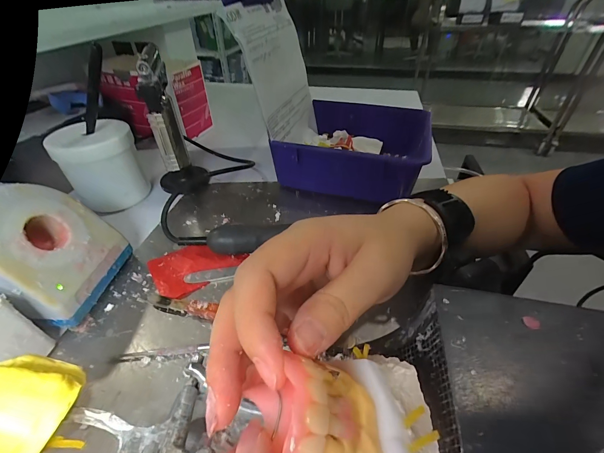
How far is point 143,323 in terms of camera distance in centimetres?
22.4

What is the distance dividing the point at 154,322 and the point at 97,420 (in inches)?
3.26

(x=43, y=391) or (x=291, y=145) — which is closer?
(x=43, y=391)

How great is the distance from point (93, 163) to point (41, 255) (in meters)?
0.131

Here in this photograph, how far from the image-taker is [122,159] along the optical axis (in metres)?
0.313

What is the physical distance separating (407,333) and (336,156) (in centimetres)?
19.3

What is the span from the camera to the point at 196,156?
17.45 inches

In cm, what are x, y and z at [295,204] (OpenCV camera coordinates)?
(-0.8, -2.5, 34.2)

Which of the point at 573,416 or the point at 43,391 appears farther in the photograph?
the point at 43,391

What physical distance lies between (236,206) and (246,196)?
2.2 centimetres

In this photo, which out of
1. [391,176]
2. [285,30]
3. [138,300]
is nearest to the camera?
[138,300]

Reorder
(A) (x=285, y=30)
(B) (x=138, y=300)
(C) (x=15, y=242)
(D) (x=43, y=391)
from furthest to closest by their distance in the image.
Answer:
(A) (x=285, y=30)
(B) (x=138, y=300)
(C) (x=15, y=242)
(D) (x=43, y=391)

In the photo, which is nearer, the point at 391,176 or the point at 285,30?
the point at 391,176

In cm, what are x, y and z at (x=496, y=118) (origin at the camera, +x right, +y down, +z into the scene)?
(144.3, -80.4, 214.5)

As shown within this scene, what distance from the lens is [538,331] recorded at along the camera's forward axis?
0.126 metres

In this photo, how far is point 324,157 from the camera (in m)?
0.311

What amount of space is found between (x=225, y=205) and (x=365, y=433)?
0.280 m

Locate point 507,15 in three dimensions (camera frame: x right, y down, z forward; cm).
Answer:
(128.0, -131.2, 179.7)

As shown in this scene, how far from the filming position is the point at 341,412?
0.094 m

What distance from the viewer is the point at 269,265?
0.366 ft

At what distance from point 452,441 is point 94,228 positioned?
281 mm

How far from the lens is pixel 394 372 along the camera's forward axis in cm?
12.2

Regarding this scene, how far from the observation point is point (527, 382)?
11.0 centimetres
